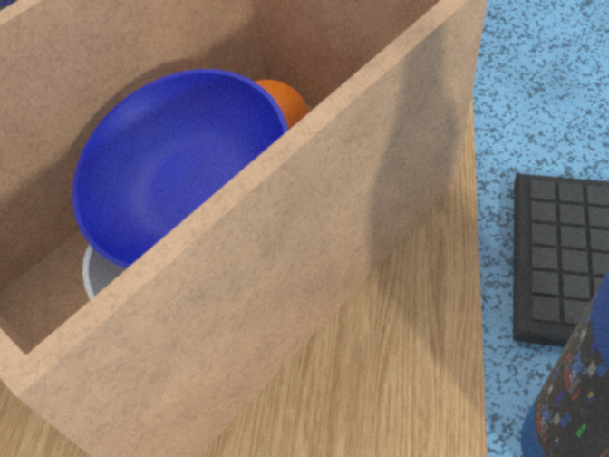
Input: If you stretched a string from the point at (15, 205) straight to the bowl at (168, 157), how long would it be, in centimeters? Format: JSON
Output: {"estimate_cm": 10.4}
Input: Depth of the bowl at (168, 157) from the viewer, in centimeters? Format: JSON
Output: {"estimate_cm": 42.3}
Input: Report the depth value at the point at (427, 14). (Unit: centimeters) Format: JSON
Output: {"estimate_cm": 33.0}
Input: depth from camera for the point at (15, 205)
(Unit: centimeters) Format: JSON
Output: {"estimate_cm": 42.7}
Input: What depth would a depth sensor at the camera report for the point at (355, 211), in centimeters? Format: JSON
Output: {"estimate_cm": 36.8}
